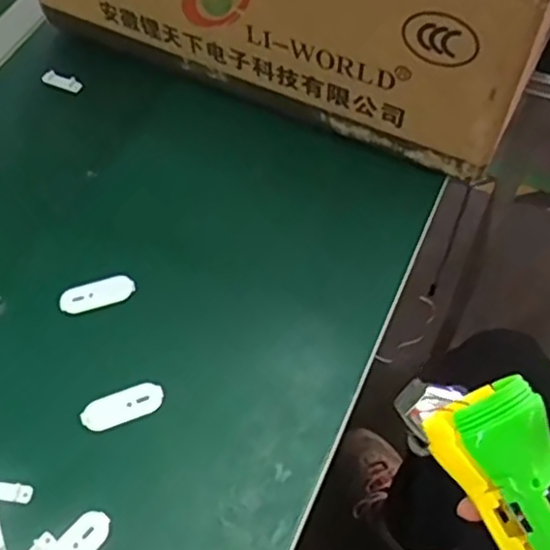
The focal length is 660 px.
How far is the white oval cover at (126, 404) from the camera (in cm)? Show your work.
Endpoints: (81, 423), (164, 392)
Real size ≈ 5.5 cm
Size in the image = sqrt((164 - 81)^2 + (423 - 392)^2) = 89 px
Distance = focal length * real size / size in the image = 660 * 5.5 / 89 = 40.8 cm
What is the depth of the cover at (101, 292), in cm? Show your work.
Endpoints: (58, 305), (135, 284)
Real size ≈ 5.5 cm
Size in the image = sqrt((135 - 58)^2 + (305 - 284)^2) = 80 px
Distance = focal length * real size / size in the image = 660 * 5.5 / 80 = 45.4 cm
